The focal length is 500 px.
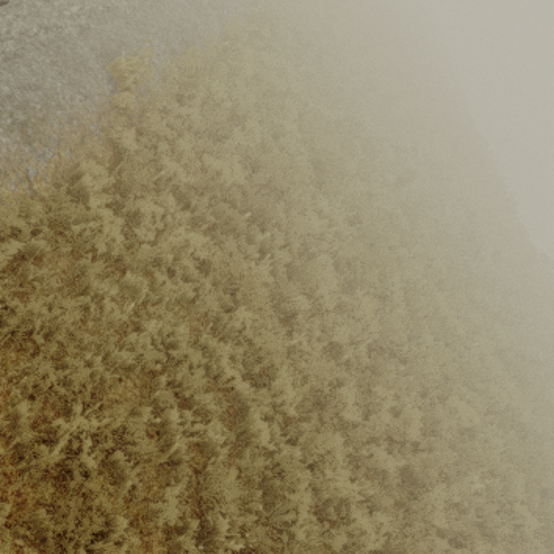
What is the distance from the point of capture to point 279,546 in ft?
17.2

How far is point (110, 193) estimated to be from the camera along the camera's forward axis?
6546 millimetres

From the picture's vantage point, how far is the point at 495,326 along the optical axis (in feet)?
48.5

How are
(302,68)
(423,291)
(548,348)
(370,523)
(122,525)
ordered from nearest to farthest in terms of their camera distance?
(122,525) → (370,523) → (423,291) → (302,68) → (548,348)

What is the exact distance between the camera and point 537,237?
32803mm

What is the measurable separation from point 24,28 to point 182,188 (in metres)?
2.80

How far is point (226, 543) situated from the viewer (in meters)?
4.87

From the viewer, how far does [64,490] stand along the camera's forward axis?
4.28 metres

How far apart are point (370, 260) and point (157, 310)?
5.86 meters

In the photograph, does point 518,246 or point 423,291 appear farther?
point 518,246

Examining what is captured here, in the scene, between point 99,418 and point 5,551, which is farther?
point 99,418

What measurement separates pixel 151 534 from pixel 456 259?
1286 cm

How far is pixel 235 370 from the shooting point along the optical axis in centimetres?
626

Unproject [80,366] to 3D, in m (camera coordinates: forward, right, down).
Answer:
(4.71, -1.95, 0.89)

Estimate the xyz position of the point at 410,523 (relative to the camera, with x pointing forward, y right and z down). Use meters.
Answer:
(7.67, 1.95, 3.69)

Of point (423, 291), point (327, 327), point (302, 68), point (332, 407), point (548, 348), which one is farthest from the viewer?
point (548, 348)

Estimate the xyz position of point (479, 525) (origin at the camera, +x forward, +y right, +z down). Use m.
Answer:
(9.40, 3.58, 4.48)

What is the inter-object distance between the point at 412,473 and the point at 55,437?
590cm

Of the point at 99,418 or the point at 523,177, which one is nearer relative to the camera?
the point at 99,418

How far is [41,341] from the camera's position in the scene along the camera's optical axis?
174 inches

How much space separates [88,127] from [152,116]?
149 centimetres
